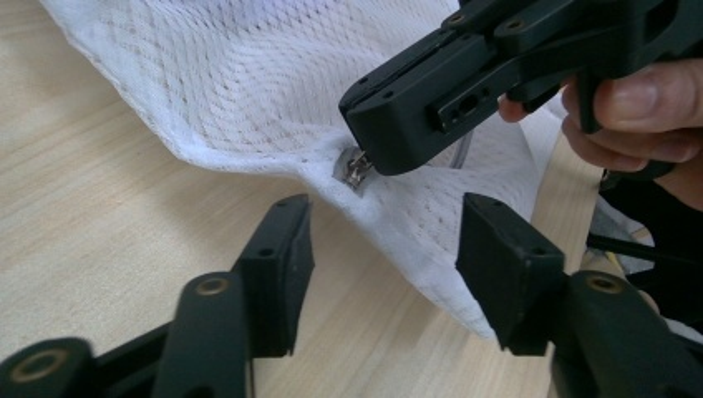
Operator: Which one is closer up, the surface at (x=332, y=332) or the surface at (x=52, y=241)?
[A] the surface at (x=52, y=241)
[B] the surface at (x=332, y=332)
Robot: A
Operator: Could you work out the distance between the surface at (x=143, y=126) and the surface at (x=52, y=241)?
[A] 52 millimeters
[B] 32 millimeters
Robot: A
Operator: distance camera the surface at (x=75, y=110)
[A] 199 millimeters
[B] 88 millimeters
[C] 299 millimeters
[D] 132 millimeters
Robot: D
